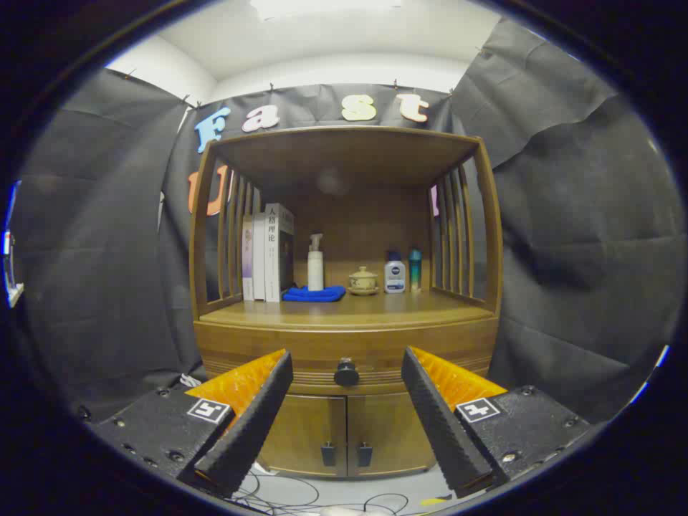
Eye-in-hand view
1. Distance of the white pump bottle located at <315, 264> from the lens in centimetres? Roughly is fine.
65 centimetres
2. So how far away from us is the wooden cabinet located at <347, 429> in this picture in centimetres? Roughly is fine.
30 centimetres
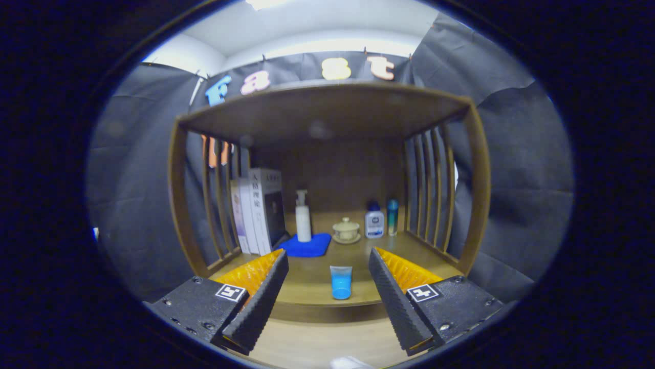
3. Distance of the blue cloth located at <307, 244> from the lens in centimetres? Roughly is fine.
45 centimetres
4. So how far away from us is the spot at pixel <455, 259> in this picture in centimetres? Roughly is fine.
25 centimetres
